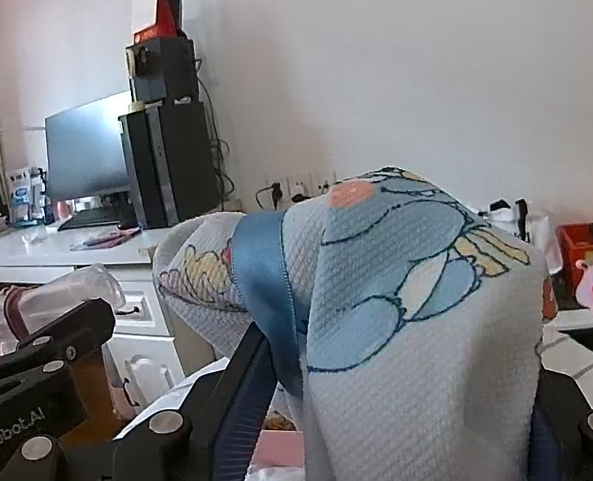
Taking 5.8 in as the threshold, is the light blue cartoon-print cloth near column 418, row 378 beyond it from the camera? No
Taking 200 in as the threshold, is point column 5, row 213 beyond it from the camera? No
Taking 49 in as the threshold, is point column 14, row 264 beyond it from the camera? Yes
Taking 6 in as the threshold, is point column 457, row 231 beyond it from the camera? No
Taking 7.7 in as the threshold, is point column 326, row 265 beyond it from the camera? No
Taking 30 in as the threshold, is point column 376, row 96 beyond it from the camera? Yes
